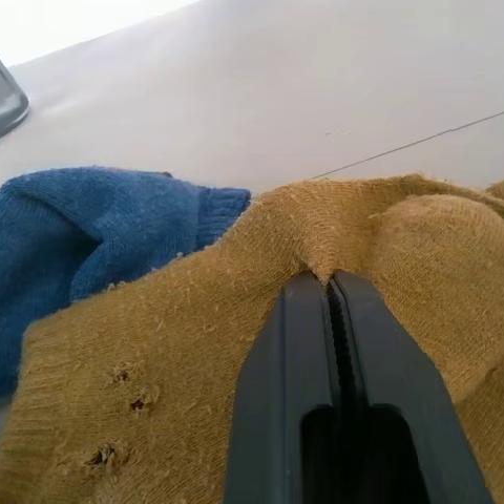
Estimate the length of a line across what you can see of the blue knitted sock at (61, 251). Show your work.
Physical size ≈ 3.9 cm
Endpoints: (8, 180), (92, 293)
Apparent size = √((92 - 8)² + (293 - 180)²) = 141 px
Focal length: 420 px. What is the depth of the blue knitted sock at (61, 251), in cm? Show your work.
Depth = focal length · physical size / apparent size = 420 · 3.9 / 141 = 11.6 cm
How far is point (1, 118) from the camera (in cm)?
31.0
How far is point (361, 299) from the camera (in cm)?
8.4
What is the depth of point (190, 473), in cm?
8.2
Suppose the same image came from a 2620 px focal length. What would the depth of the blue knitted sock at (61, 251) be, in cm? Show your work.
Depth = focal length · physical size / apparent size = 2620 · 3.9 / 141 = 72.5 cm
